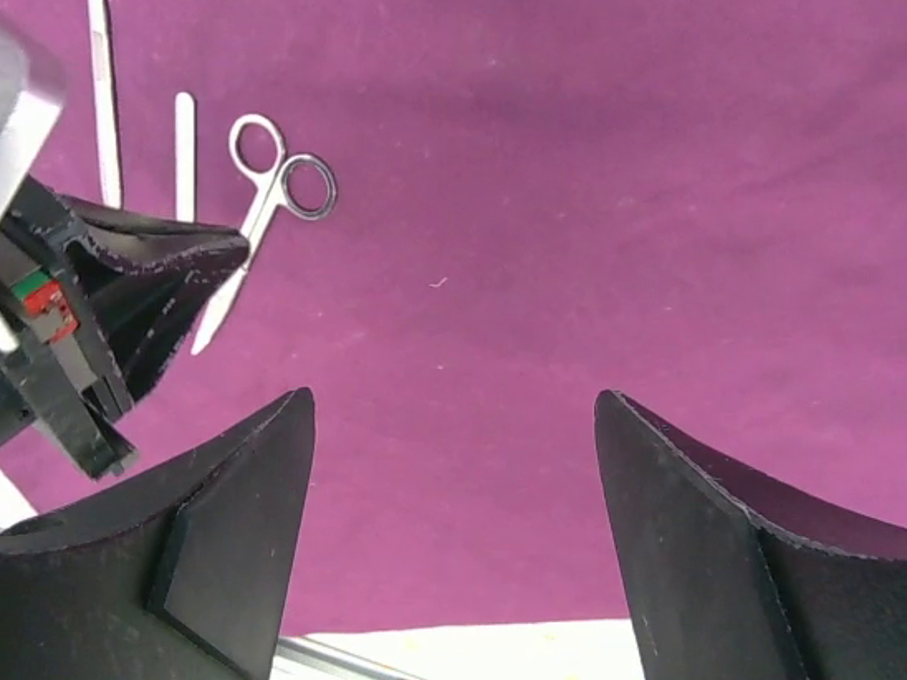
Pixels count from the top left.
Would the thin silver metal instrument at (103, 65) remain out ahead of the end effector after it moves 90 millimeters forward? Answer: Yes.
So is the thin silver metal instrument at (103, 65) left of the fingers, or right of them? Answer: Left.
